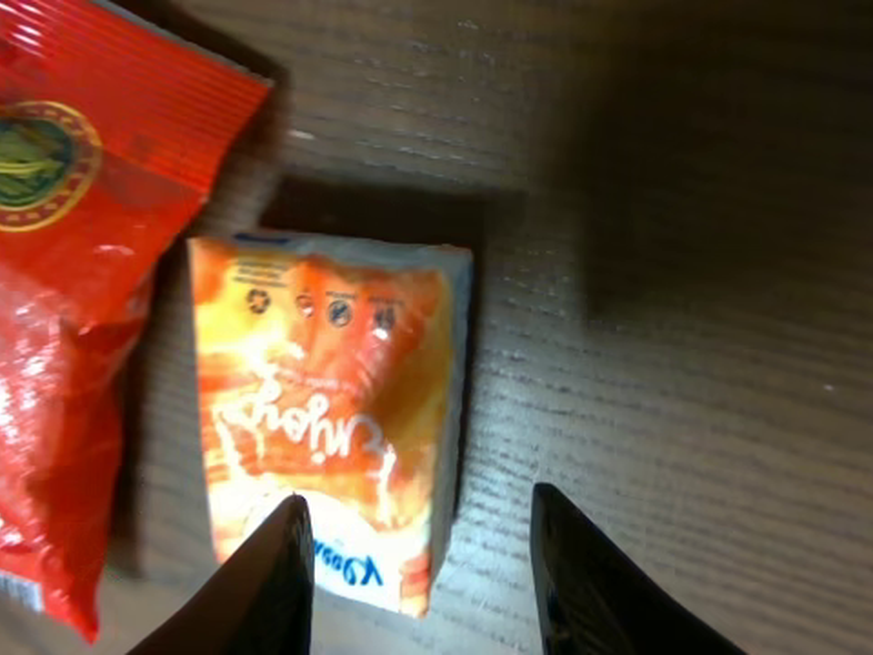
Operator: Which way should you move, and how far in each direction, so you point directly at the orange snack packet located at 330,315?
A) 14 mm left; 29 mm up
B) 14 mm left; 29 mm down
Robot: A)
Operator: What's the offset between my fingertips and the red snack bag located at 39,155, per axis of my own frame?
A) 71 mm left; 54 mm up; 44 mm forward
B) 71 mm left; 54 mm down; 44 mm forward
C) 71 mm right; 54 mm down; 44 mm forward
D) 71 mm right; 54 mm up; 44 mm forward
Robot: A)
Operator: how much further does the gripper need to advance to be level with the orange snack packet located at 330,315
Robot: 23 mm
